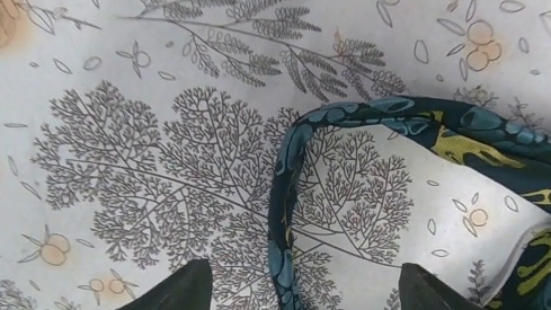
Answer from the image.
**Tell the distance of the fingers tips to the fabric located at column 81, row 76. In millimetres, please. Tell me briefly.**
Measured from the fingertips, the fabric located at column 81, row 76 is 121 millimeters away.

